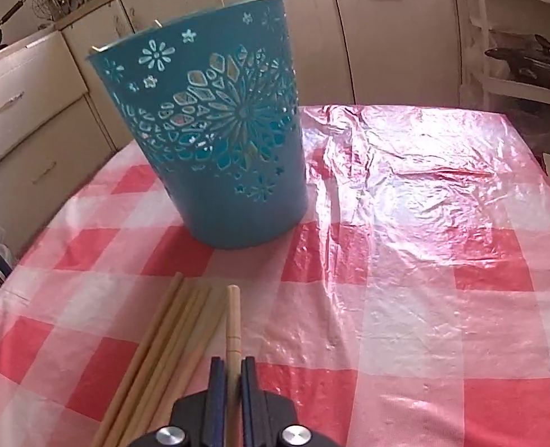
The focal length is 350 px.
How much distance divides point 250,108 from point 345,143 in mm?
174

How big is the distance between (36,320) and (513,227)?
0.377 meters

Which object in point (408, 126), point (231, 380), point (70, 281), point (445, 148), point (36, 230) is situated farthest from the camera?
point (36, 230)

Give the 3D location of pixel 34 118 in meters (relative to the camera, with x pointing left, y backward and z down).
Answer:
(0.899, -1.063, -0.453)

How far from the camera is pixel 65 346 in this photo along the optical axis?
0.202 metres

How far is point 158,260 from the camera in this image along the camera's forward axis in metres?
0.256

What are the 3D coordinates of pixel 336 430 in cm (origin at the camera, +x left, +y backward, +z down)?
(-3.0, -13.3, 9.1)

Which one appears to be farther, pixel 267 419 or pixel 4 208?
pixel 4 208

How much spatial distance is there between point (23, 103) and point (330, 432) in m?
1.416

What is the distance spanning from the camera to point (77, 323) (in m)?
0.218

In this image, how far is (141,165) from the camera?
39.6cm

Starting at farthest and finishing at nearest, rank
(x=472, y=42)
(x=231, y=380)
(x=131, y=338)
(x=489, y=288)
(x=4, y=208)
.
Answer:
1. (x=4, y=208)
2. (x=472, y=42)
3. (x=131, y=338)
4. (x=489, y=288)
5. (x=231, y=380)

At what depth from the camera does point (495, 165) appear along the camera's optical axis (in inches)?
10.48

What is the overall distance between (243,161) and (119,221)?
0.576ft

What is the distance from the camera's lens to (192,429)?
75 millimetres

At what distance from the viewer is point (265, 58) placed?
0.564ft

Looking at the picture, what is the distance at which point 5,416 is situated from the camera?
0.509ft

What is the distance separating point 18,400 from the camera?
16.6 cm

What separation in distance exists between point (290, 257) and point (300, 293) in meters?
0.033

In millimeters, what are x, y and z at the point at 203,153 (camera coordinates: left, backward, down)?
(40, -192, -40)

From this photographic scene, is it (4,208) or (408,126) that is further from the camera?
(4,208)

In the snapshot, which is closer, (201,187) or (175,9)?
(201,187)

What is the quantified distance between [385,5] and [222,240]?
99.8 centimetres
